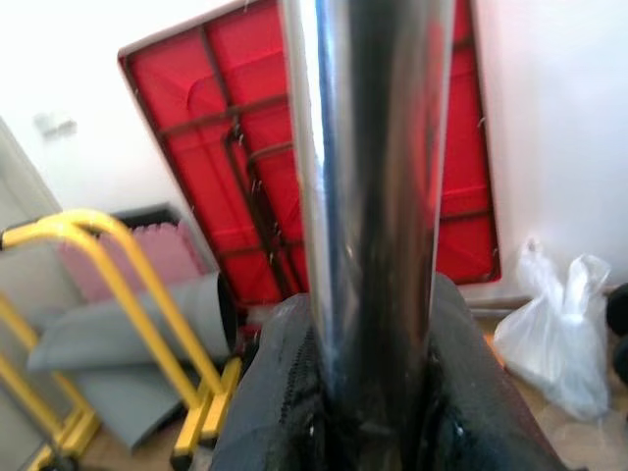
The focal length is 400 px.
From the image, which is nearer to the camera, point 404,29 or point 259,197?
point 404,29

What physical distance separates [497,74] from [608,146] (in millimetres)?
314

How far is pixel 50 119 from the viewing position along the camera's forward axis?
1.262 meters

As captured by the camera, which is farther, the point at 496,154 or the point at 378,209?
the point at 496,154

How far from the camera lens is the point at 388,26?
2.36 inches

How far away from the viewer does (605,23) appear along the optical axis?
2.735ft

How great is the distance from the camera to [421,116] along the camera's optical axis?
0.225ft

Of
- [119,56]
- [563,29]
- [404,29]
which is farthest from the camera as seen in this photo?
[119,56]

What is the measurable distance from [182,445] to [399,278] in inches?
49.46

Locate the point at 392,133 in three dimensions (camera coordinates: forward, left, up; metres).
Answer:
(0.068, -0.013, 0.016)

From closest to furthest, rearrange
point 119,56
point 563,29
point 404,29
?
1. point 404,29
2. point 563,29
3. point 119,56

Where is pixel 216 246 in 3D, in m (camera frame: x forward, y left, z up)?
(1.269, 0.313, -0.051)

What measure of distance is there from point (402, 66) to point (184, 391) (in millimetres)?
1298

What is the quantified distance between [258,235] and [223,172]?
0.665ft

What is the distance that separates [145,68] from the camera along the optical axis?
1.029 metres

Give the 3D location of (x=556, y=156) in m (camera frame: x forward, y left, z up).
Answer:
(0.970, -0.584, 0.180)

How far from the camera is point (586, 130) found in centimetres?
92.9

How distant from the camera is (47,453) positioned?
1258 mm

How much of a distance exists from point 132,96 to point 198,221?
15.23 inches

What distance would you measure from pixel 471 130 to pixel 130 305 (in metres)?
0.961

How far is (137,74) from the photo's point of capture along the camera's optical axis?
1.042 meters

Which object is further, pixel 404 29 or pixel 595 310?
pixel 595 310

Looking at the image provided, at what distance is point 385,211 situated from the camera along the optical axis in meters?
0.075
